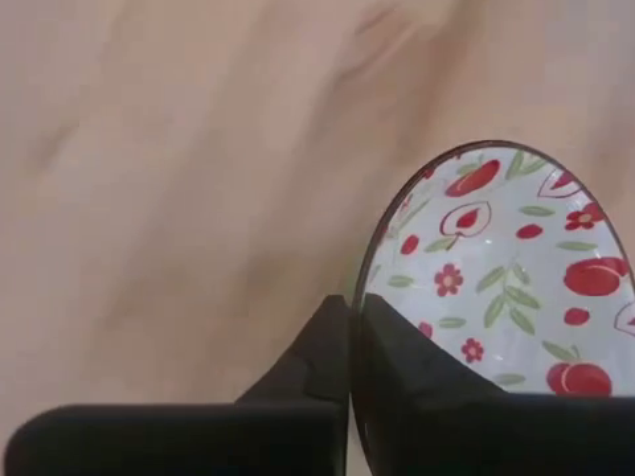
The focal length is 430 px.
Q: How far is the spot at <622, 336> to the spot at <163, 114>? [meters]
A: Around 0.195 m.
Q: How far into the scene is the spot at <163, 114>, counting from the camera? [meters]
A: Around 0.189 m.
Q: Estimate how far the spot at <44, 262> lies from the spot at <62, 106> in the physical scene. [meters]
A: Around 0.066 m.
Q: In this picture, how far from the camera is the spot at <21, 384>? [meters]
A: Around 0.164 m.
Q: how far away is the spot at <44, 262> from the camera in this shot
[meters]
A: Around 0.170 m.
